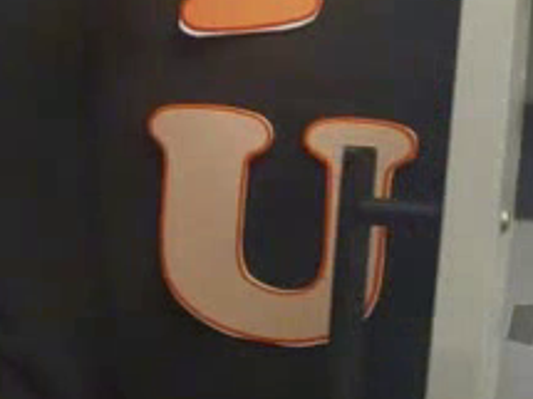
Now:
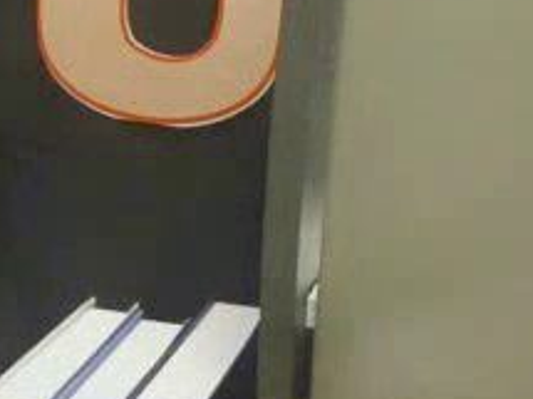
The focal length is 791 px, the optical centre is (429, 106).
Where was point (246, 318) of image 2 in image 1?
out of view
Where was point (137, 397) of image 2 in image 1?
out of view
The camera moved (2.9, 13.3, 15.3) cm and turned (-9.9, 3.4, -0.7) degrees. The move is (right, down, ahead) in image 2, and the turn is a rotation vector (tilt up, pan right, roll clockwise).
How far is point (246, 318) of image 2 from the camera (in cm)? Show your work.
In image 1: out of view, so can't triangulate
Depth ≈ 47.6 cm
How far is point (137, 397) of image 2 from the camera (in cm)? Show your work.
In image 1: out of view, so can't triangulate
Depth ≈ 34.8 cm
